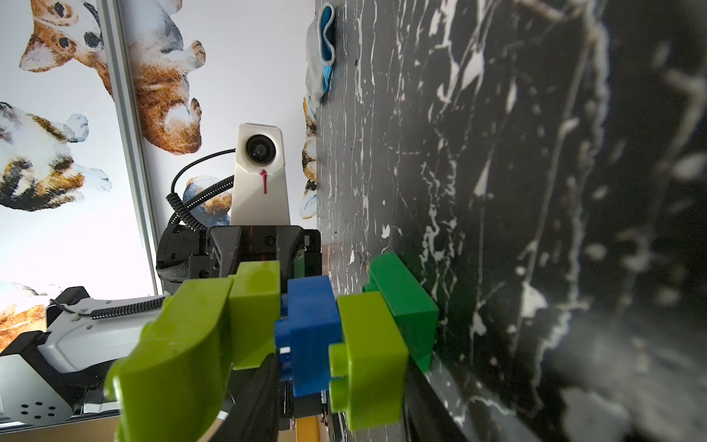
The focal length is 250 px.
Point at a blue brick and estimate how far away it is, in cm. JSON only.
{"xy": [310, 327], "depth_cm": 8.0}
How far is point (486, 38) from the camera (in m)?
0.065
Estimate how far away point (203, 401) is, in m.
0.076
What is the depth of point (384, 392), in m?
0.075
